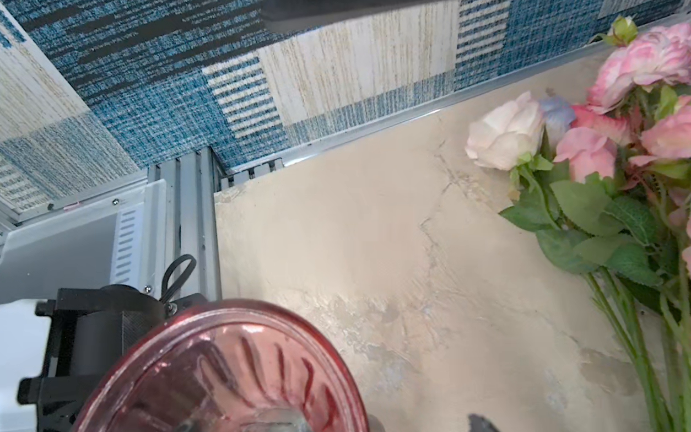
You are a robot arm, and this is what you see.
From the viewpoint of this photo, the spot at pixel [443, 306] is 13.3 inches away.
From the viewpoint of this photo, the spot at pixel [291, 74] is 18.9 inches away.
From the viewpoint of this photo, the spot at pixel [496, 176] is 16.1 inches away.
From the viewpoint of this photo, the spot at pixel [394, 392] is 11.9 inches away.
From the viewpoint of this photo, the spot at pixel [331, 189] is 17.3 inches away.
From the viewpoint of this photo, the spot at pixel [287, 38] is 17.7 inches away.
